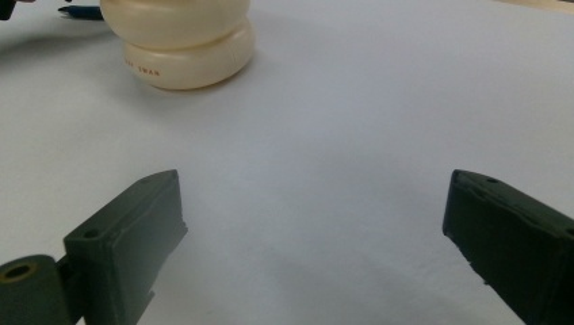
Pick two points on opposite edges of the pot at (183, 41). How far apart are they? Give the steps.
Physical size ≈ 9.1 cm
Edges: (123, 45), (253, 45)
Size in the image = 253 - 123 = 130 px
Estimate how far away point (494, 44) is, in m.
0.25
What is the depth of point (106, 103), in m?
0.21
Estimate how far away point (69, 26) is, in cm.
31.2
